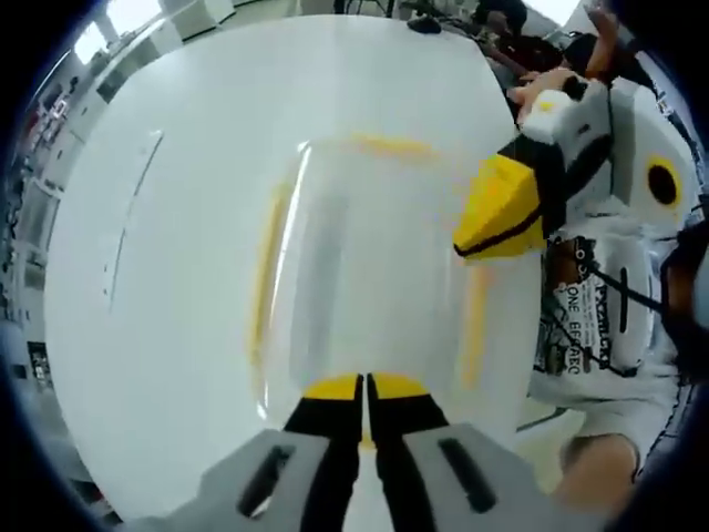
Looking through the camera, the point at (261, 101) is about 9.7 in away.
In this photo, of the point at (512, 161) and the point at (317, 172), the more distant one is the point at (317, 172).
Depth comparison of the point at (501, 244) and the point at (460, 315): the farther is the point at (460, 315).
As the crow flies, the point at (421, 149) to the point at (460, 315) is 7.2 in.
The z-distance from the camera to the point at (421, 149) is 9.4 in.
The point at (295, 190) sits 8.7 in from the camera.
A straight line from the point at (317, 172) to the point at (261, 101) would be 6.4 in long.
